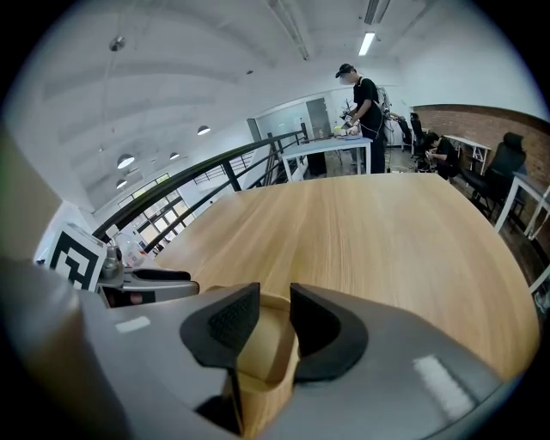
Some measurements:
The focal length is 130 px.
Input: Which one is deeper in the image, the surface at 255,102 or the surface at 387,221?
Output: the surface at 255,102
Input: camera to the surface at 242,271 distance pls
[centimetres]
Output: 28 cm
Input: Find the distance between the surface at 339,168 and the camera. [centimetres]
Output: 270 cm
